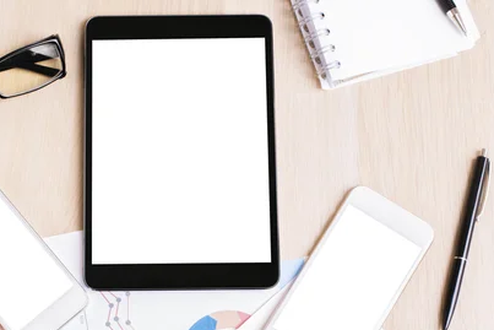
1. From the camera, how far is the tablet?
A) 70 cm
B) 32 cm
A)
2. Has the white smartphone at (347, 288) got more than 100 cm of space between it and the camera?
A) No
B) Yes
A)
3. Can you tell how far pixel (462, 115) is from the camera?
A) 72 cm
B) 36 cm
A)
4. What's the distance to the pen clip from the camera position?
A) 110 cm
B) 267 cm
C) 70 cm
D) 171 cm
C)
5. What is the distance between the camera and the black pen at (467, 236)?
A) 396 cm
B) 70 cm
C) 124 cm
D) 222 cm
B)
